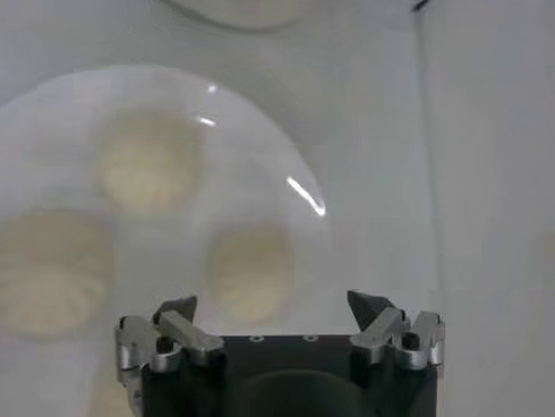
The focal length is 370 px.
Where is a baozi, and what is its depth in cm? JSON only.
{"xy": [252, 270], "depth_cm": 33.1}
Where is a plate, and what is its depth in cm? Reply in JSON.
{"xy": [18, 147], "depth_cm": 24.3}
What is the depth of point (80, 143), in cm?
26.8
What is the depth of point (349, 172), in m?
0.409
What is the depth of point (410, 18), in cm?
50.0
